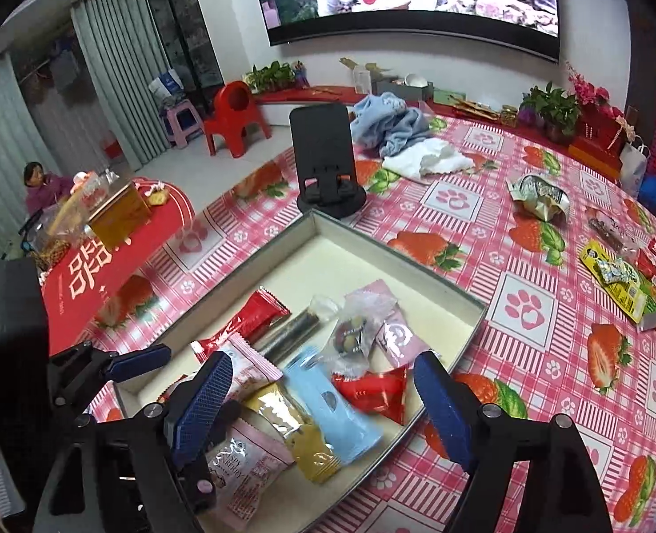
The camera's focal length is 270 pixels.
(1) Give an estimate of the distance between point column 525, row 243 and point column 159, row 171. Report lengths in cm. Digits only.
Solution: 267.6
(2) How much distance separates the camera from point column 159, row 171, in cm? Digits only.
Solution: 207.6
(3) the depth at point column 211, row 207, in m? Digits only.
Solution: 0.323
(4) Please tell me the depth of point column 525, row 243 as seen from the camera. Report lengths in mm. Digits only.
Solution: 268
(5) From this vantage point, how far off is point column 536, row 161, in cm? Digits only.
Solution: 38.1
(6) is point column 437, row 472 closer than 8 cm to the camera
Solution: no
